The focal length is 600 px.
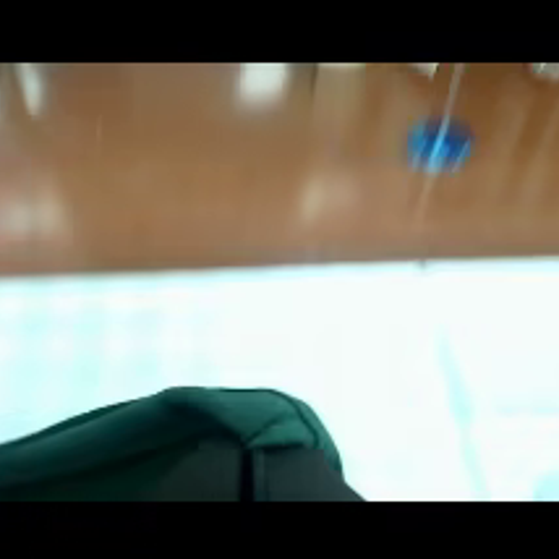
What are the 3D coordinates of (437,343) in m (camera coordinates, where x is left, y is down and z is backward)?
(-0.208, 0.085, -0.801)

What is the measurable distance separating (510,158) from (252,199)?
42.9 cm

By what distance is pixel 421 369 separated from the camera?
0.776 m

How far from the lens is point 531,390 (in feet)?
2.507

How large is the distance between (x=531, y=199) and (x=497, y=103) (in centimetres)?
20.2

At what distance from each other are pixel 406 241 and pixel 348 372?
0.806 ft

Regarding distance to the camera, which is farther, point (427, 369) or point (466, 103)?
point (466, 103)

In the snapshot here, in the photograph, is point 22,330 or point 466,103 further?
point 466,103

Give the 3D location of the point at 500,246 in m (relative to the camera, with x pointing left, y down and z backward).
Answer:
(-0.325, -0.047, -0.911)

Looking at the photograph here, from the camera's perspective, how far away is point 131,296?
826 millimetres

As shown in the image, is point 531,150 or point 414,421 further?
point 531,150

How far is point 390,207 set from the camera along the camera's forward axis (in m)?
0.945

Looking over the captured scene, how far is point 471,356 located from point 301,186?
0.368 metres

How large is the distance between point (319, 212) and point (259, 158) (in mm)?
141

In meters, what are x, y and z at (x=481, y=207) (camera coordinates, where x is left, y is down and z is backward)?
(-0.311, -0.110, -0.954)

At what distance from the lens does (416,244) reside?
0.908 meters

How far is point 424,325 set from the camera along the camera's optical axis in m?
0.818

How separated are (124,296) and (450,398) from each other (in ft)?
1.487

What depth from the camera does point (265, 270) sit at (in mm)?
865

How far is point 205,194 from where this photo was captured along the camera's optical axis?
3.072ft

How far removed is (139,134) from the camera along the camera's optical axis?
96.2cm
